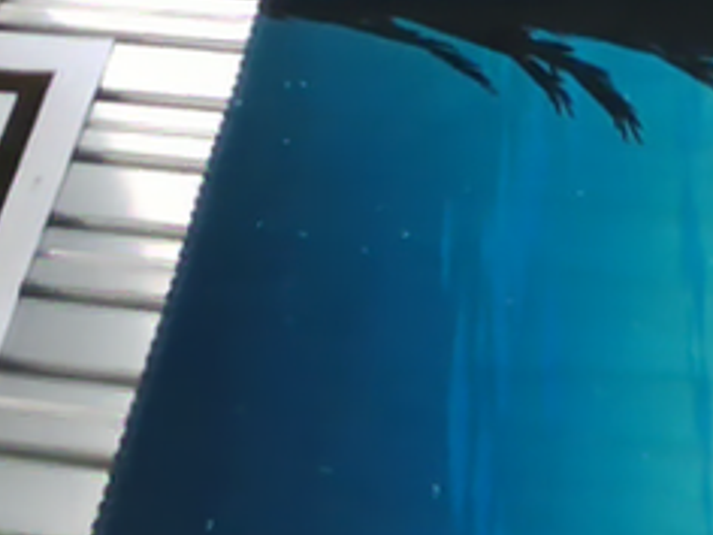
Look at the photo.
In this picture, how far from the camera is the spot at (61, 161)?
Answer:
71.5 centimeters
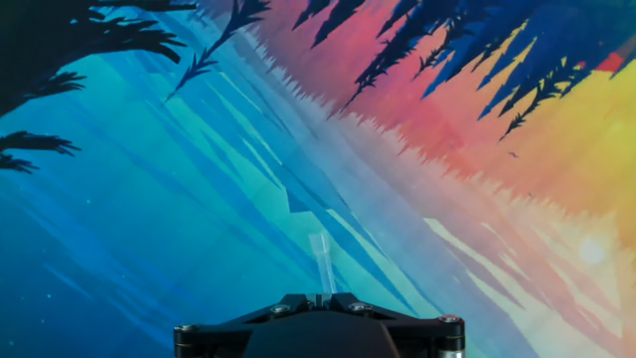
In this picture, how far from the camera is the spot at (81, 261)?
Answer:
35.9 centimeters
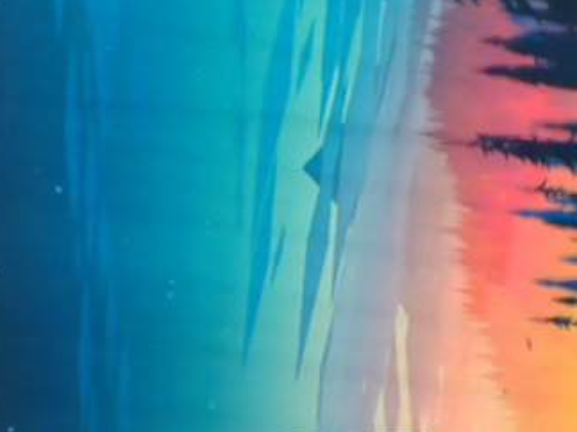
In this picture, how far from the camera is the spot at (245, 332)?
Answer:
51.4 centimeters
